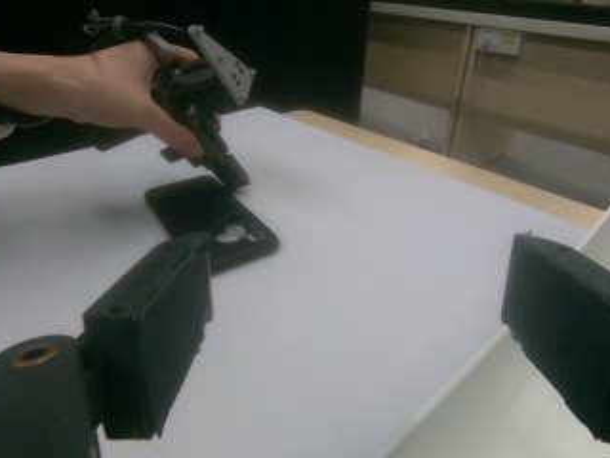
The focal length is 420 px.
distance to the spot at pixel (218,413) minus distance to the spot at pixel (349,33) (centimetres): -122.6
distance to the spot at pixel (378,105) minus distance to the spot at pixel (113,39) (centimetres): 214.3
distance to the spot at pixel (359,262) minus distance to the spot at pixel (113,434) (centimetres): 27.4
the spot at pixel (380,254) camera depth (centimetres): 35.3
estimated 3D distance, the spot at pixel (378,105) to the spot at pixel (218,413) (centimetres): 246.6
